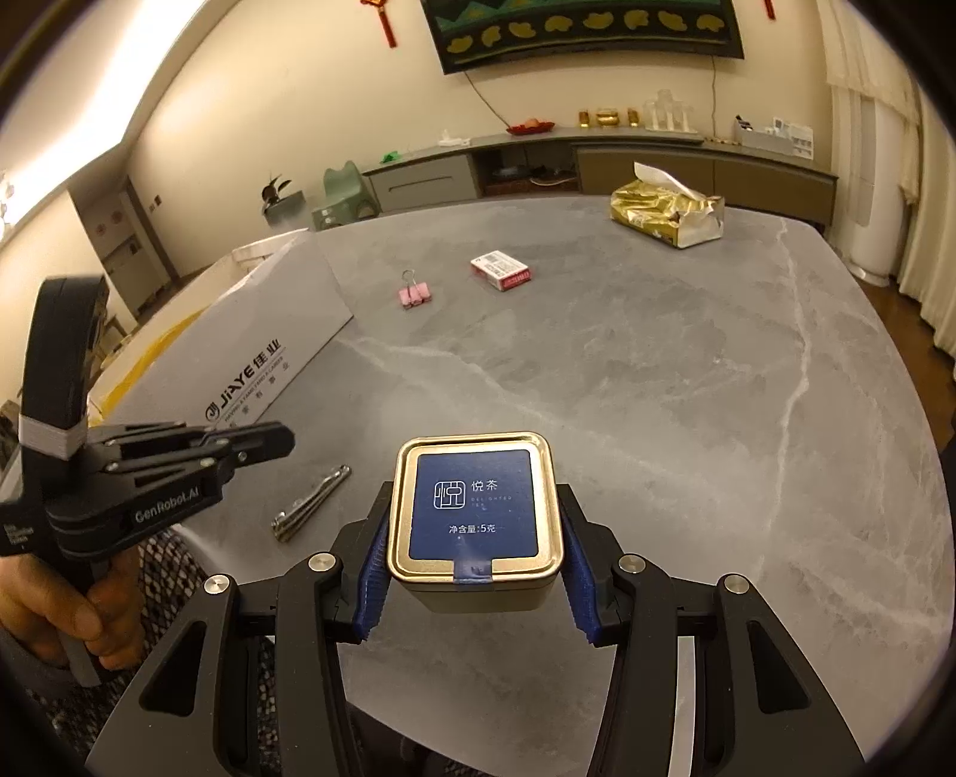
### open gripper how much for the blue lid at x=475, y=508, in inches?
1.8in.

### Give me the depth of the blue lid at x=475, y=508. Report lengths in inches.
3.8in.

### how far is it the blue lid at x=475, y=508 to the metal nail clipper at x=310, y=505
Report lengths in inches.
7.4in.

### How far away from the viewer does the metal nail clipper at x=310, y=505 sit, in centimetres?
23.8cm.

